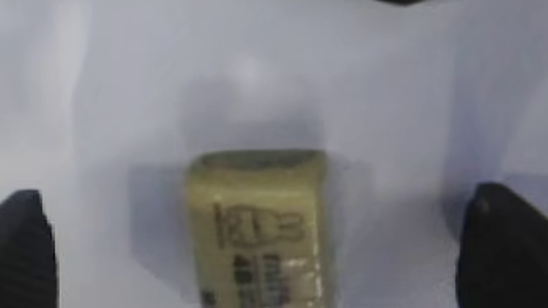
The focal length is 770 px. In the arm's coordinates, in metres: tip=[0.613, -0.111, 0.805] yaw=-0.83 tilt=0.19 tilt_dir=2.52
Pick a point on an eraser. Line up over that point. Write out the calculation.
Eraser: at (264, 249)
Where the gripper would land: (251, 208)
Gap right in the image ≈ 0.003 m
Gap up in the image ≈ -0.004 m
Image right, in the arm's axes = (cos(yaw), sin(yaw)) = (cos(-0.83), sin(-0.83)) = (0.675, -0.738)
Image up, in the arm's axes = (-sin(yaw), cos(yaw)) = (0.738, 0.675)
Move = gap right * image right + gap up * image up = 0.003 * (0.675, -0.738) + (-0.004) * (0.738, 0.675) = (-0.001, -0.005) m
New position = tip + move = (0.613, -0.111) + (-0.001, -0.005) = (0.612, -0.116) m
Distance to move = sqrt((-0.001)^2 + (-0.005)^2) = 0.005 m
Lined up to begin with (within 0.02 m)? 0.005 < 0.02, so yes
